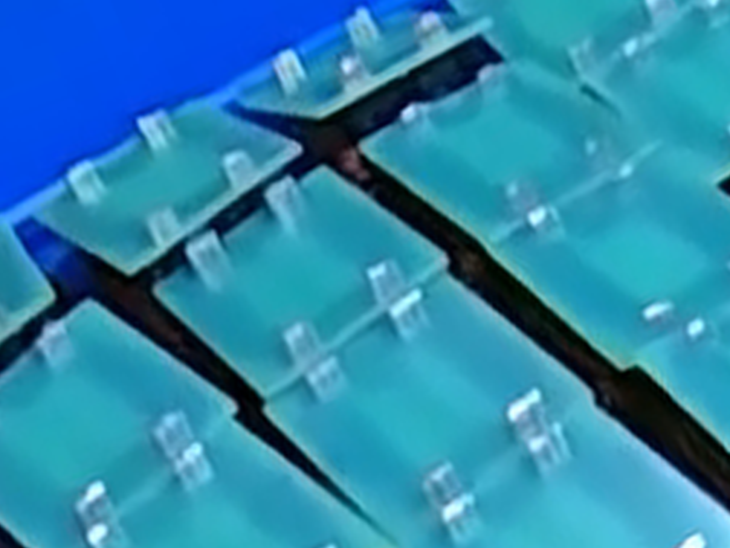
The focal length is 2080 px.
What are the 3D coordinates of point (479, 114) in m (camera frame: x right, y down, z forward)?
(0.025, -0.034, 0.452)

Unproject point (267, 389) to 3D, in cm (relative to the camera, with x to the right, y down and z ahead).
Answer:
(-1.9, 2.2, 39.9)

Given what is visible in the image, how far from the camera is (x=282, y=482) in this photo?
37.7cm

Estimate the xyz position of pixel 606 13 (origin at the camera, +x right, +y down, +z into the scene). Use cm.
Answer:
(5.4, -5.8, 46.5)

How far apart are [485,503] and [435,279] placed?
0.176 ft

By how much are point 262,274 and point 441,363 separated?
0.05 m

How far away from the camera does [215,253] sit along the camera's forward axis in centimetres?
43.2

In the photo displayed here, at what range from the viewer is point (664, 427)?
37.4 centimetres

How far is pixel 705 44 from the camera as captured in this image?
0.45 metres

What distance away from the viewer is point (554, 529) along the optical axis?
1.172ft

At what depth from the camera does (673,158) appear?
0.43 metres

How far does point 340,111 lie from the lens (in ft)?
1.47

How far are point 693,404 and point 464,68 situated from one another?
0.375 feet

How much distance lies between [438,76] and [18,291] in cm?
10.4

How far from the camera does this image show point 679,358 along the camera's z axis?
0.38 metres

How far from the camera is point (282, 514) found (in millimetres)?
372
